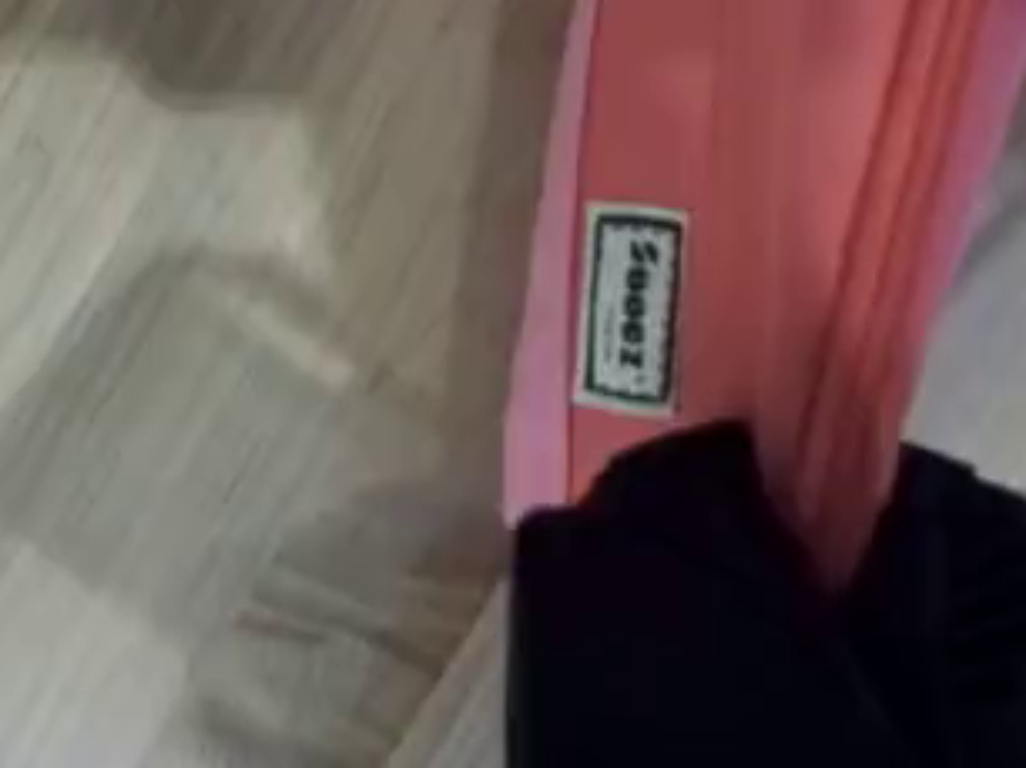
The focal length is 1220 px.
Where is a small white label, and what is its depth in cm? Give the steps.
Position in the image: (635, 233)
Endpoints: (624, 409), (636, 205)
Apparent span = √((636 - 624)² + (409 - 205)²) = 204 px
True span ≈ 3.3 cm
Distance from the camera = focal length × true span / apparent span = 1220 × 3.3 / 204 = 19.7 cm
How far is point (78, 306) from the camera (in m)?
0.240
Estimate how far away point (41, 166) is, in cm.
23.4
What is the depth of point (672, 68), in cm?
19.2
